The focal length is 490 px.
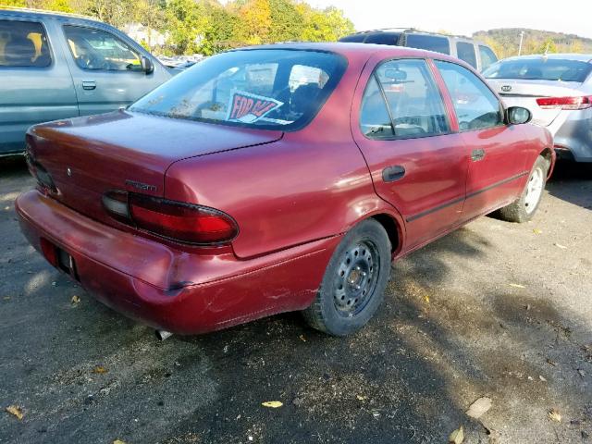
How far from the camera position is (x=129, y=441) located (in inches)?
78.7

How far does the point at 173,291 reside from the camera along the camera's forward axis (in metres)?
1.95

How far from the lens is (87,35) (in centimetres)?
595

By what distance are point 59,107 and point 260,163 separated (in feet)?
14.7

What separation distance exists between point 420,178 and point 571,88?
4200 mm

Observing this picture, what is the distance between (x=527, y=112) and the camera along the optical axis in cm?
400

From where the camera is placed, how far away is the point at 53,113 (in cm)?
560

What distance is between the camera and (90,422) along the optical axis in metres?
2.09

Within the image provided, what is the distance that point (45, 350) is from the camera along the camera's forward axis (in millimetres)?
2557

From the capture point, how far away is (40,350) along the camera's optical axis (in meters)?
2.55

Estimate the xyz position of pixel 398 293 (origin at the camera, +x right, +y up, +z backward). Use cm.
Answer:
(69, -49, -332)

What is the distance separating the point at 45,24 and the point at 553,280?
5787 mm

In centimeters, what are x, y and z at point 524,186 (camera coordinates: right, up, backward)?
(210, 33, -450)

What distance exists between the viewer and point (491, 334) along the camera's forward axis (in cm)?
289

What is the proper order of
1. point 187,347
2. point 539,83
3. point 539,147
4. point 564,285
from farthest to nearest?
point 539,83
point 539,147
point 564,285
point 187,347

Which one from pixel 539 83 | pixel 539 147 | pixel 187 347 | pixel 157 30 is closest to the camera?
pixel 187 347

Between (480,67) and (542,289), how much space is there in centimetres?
730

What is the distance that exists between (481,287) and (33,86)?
5032mm

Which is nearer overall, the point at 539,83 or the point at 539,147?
the point at 539,147

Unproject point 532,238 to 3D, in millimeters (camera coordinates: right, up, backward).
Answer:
(2203, -151, -4570)

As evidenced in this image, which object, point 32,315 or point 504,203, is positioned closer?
point 32,315

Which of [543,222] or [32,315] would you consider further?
[543,222]

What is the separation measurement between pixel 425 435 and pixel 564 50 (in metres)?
61.1
